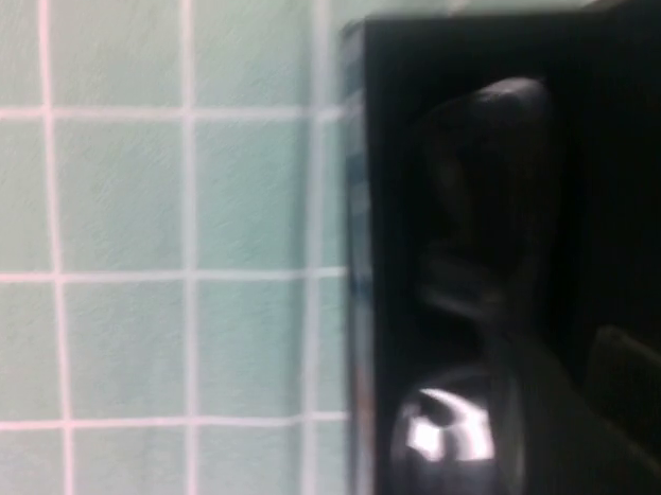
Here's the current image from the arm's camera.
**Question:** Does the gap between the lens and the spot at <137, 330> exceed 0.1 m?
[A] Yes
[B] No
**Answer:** [A] Yes

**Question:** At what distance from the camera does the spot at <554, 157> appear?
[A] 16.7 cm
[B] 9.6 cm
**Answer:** [A] 16.7 cm

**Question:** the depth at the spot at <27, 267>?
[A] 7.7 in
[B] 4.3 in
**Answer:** [A] 7.7 in

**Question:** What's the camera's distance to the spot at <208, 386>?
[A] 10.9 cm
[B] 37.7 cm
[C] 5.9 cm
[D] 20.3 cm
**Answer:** [D] 20.3 cm

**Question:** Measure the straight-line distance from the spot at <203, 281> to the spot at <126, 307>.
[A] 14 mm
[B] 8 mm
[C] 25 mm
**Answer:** [C] 25 mm

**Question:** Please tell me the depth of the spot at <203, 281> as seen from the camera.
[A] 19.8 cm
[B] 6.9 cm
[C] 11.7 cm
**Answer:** [A] 19.8 cm

